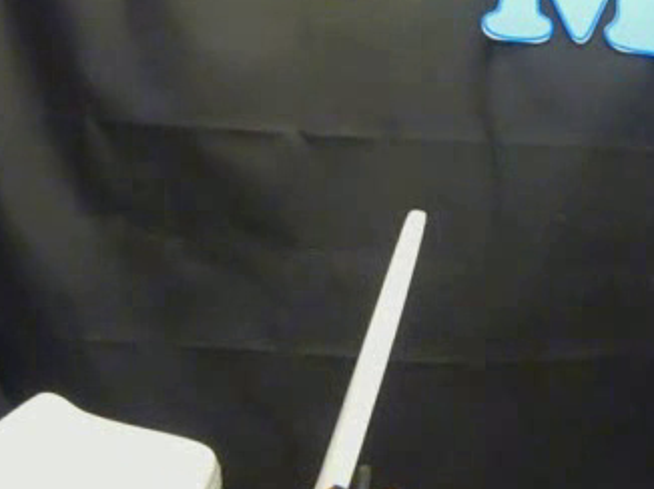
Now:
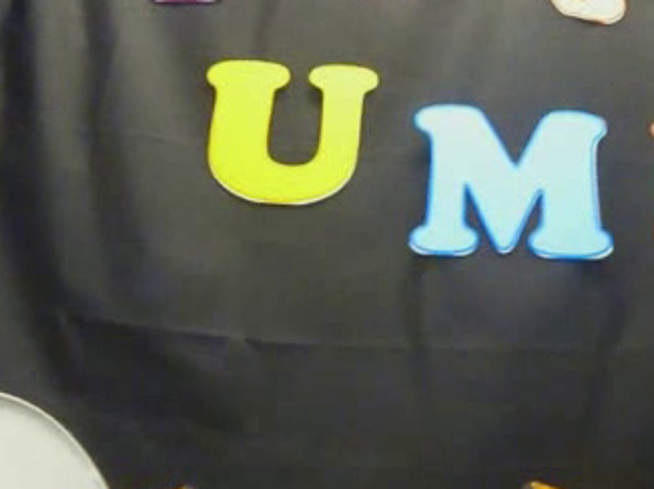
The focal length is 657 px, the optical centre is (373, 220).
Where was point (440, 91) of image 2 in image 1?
out of view
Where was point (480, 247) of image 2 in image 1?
[555, 35]
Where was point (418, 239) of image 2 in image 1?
[490, 24]
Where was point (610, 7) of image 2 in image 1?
out of view
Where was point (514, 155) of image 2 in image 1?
out of view
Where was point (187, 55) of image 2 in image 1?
out of view
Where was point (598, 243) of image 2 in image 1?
out of view
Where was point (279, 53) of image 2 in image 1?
out of view
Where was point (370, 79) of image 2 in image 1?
out of view
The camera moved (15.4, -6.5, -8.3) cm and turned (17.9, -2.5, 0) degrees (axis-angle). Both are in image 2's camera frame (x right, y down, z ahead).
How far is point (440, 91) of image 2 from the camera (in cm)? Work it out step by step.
In image 1: out of view, so can't triangulate
Estimated depth: about 126.0 cm
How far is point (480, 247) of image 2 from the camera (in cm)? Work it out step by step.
In image 1: (555, 35)
Lens distortion: too large to triangulate
Estimated depth: about 114.9 cm
